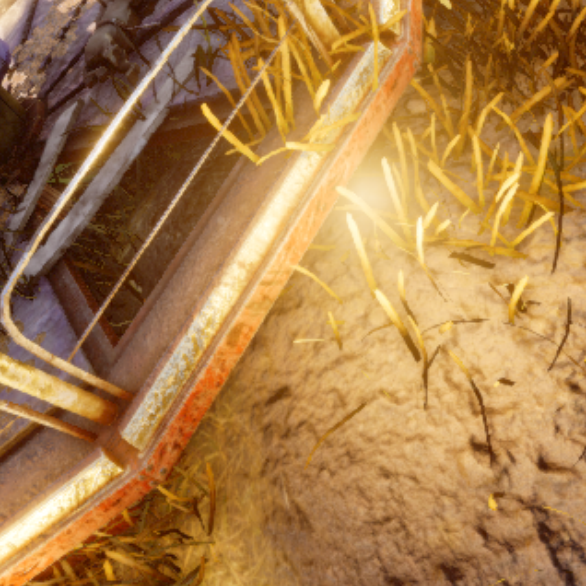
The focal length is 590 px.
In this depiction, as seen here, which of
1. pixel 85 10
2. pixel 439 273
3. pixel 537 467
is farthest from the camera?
pixel 85 10

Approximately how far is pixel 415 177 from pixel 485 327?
0.88 metres

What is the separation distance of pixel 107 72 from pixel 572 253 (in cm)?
326

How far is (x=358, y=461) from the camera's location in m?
2.24

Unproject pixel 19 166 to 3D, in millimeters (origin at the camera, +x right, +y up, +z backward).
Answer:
(-2090, 955, -4724)

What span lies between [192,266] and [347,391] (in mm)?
889

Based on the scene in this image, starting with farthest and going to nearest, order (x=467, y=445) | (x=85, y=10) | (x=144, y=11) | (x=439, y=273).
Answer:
(x=85, y=10), (x=144, y=11), (x=439, y=273), (x=467, y=445)

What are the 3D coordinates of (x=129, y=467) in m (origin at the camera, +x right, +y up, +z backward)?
(-0.61, -0.67, -2.25)

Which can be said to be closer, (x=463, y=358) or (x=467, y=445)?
(x=467, y=445)

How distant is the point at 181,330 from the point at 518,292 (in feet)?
4.18

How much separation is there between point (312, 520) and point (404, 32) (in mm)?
2128

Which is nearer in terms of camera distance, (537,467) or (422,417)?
(537,467)

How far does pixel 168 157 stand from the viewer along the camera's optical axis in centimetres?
506

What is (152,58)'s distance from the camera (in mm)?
4355

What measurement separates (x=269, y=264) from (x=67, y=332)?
1369mm

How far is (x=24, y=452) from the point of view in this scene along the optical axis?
2681mm

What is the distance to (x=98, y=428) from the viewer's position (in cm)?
247

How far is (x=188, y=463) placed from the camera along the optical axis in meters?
2.95

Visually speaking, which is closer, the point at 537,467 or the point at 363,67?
the point at 537,467

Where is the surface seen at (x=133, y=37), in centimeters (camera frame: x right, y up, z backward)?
(-111, 179, -435)

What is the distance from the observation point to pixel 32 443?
8.85 feet

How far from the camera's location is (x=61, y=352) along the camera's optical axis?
309 cm

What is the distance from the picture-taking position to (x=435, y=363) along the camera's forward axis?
7.28 feet
